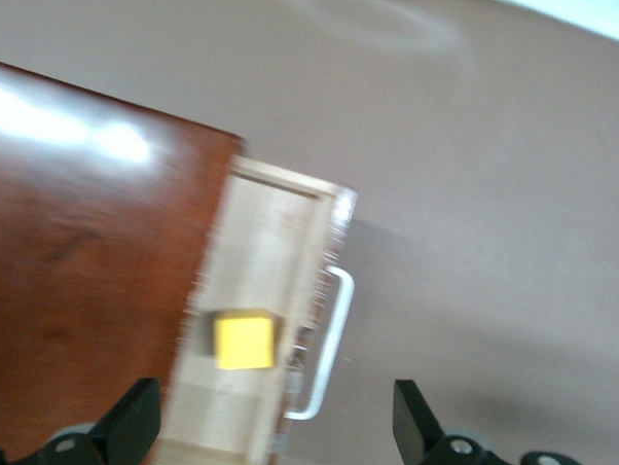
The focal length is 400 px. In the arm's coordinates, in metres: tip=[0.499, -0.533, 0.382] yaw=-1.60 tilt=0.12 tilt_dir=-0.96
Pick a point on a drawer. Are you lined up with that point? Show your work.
Drawer: at (266, 295)
Where the gripper would land: (268, 302)
Error right in the image ≈ -0.002 m
Error up in the image ≈ 0.008 m
Image right, in the arm's axes = (cos(yaw), sin(yaw)) = (cos(-1.60), sin(-1.60)) = (-0.029, -1.000)
Image up, in the arm's axes = (-sin(yaw), cos(yaw)) = (1.000, -0.029)
Move = error right * image right + error up * image up = -0.002 * (-0.029, -1.000) + 0.008 * (1.000, -0.029) = (0.008, 0.002) m
Goal = tip + move = (0.499, -0.533) + (0.008, 0.002) = (0.507, -0.531) m
Distance to move = sqrt(0.008^2 + 0.002^2) = 0.008 m
Lined up (within 0.02 m)? 0.008 < 0.02, so yes
